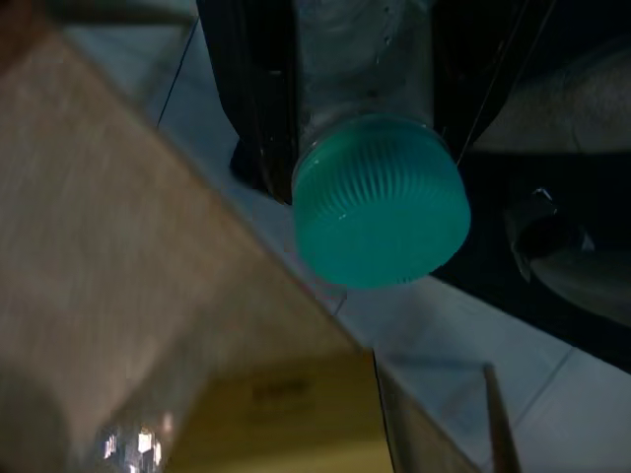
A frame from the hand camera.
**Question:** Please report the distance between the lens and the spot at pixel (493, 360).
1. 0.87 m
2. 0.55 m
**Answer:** 1

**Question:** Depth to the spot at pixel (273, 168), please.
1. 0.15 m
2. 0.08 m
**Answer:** 2

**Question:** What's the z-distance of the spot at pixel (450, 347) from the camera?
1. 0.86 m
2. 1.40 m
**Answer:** 1

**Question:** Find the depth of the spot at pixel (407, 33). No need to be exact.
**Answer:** 0.07 m

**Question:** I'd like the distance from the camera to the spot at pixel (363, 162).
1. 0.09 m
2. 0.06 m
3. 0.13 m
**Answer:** 2

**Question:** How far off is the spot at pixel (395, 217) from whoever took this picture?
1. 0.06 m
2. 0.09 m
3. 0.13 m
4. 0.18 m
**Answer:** 1

